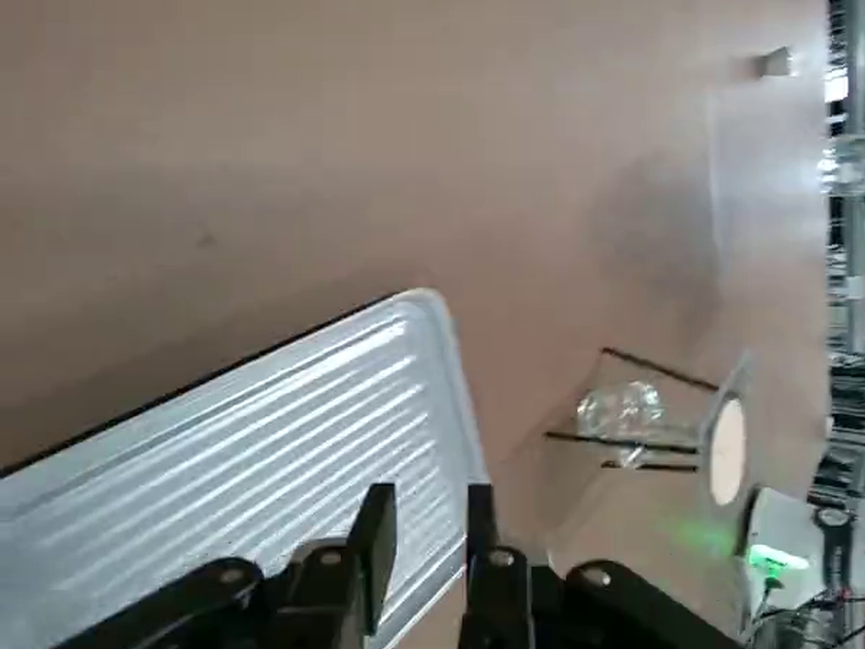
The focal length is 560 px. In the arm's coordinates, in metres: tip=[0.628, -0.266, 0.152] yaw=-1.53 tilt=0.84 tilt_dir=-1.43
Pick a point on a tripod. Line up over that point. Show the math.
Tripod: pixel (727, 451)
Spot straight below the gripper: (211, 430)
Offset right in the image ≈ 0.396 m
Offset up in the image ≈ -0.069 m
Image right, in the arm's axes = (cos(yaw), sin(yaw)) = (cos(-1.53), sin(-1.53)) = (0.041, -0.999)
Image up, in the arm's axes = (-sin(yaw), cos(yaw)) = (0.999, 0.041)
Move = offset right * image right + offset up * image up = 0.396 * (0.041, -0.999) + (-0.069) * (0.999, 0.041) = (-0.053, -0.398) m
Target = tip + move = (0.628, -0.266) + (-0.053, -0.398) = (0.575, -0.664) m
Distance to move = sqrt((-0.053)^2 + (-0.398)^2) = 0.402 m
Lined up before the move (within 0.02 m)? 0.402 >= 0.02, so no
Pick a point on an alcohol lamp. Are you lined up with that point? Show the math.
Alcohol lamp: pixel (621, 411)
Spot straight below the gripper: (211, 430)
Offset right in the image ≈ 0.355 m
Offset up in the image ≈ -0.038 m (measured in the arm's xy plane; from this camera angle, the point appears above the landing spot)
Image right, in the arm's axes = (cos(yaw), sin(yaw)) = (cos(-1.53), sin(-1.53)) = (0.041, -0.999)
Image up, in the arm's axes = (-sin(yaw), cos(yaw)) = (0.999, 0.041)
Move = offset right * image right + offset up * image up = 0.355 * (0.041, -0.999) + (-0.038) * (0.999, 0.041) = (-0.023, -0.356) m
Target = tip + move = (0.628, -0.266) + (-0.023, -0.356) = (0.605, -0.622) m
Distance to move = sqrt((-0.023)^2 + (-0.356)^2) = 0.357 m
Lined up (within 0.02 m)? 0.357 >= 0.02, so no
